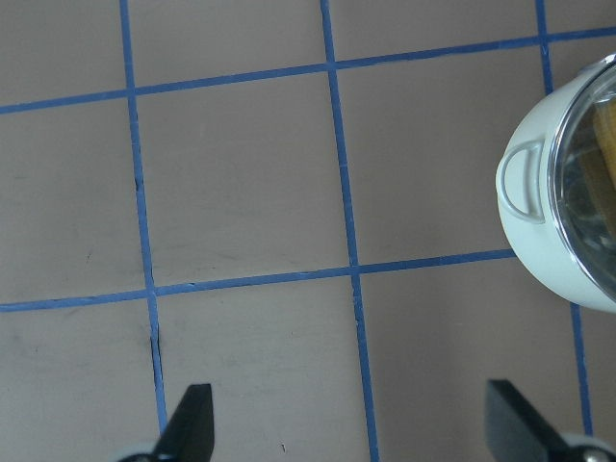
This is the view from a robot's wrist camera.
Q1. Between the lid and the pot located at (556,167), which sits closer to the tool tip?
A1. the pot

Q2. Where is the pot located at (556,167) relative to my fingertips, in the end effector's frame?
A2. right 19.2 cm; up 8.9 cm; forward 21.8 cm

